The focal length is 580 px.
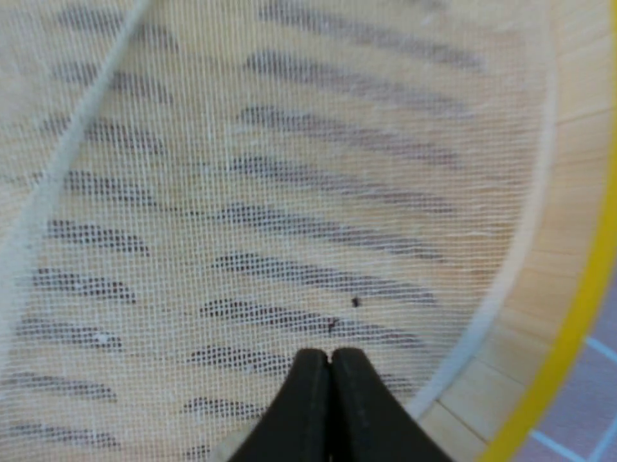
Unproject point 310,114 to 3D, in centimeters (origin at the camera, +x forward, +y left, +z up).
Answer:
(16.8, -0.1, 3.3)

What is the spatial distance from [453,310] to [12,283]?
12.5 cm

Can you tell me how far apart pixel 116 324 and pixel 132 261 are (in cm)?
1.8

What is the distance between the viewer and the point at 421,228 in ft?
0.572

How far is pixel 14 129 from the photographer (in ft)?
0.510

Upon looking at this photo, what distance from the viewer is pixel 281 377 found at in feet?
0.557

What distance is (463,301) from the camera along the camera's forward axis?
0.177 meters

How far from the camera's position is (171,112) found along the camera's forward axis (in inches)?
6.36

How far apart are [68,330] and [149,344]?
22mm

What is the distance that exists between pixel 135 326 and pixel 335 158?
0.074 meters

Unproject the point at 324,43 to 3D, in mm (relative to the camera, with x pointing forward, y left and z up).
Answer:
(167, -4, 53)

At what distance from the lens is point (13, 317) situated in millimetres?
158

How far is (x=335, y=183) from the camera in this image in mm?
170

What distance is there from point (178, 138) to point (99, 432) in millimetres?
85

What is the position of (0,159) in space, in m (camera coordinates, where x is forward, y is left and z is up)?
(0.155, 0.081, 0.019)

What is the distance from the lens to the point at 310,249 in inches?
6.71

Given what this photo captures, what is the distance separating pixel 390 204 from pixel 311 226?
24 millimetres

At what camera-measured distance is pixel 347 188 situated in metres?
0.170
